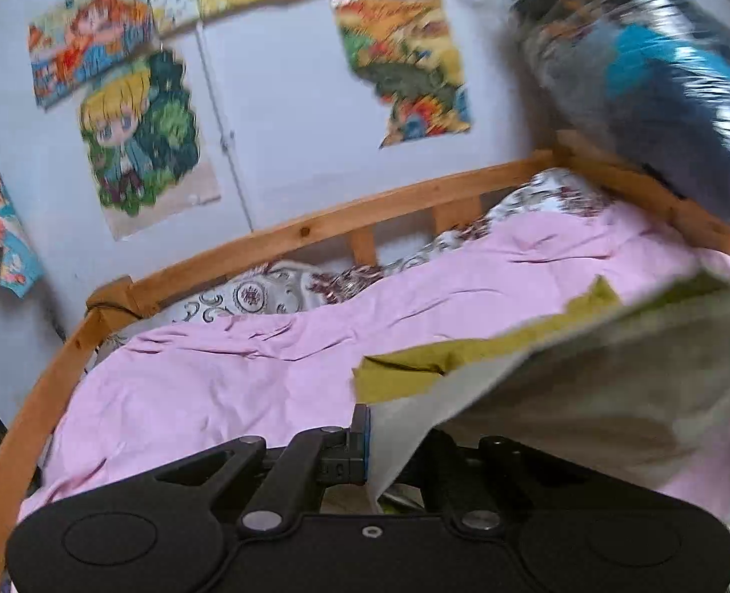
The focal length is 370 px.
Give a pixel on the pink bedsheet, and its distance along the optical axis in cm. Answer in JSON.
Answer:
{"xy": [219, 379], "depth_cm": 45.9}

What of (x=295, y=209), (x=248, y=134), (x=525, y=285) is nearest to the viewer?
(x=525, y=285)

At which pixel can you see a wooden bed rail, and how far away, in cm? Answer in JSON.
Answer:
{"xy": [319, 228], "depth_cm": 72.7}

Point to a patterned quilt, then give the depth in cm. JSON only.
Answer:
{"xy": [269, 292], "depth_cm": 67.1}

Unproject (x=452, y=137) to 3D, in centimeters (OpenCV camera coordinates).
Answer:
(19.9, -36.8, 79.4)

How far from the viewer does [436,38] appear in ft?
2.253

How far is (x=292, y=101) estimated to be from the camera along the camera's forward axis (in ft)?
2.227

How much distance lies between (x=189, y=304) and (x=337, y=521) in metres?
0.632

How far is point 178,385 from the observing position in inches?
16.39

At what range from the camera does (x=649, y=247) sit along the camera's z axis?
1.761ft

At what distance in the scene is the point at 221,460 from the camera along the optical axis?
0.081 meters

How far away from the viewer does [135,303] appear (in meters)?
0.658

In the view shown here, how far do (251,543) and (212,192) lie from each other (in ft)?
2.491

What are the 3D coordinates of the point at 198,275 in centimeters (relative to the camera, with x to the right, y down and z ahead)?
(-32.6, -4.4, 68.7)

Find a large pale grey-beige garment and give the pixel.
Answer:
[619,379]

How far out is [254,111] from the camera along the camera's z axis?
26.20 inches

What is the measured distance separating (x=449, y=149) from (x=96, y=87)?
80.0 cm

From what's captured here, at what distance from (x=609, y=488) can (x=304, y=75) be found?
798mm

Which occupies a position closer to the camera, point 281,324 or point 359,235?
point 281,324

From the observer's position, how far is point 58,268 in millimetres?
640

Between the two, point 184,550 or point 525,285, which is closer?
point 184,550
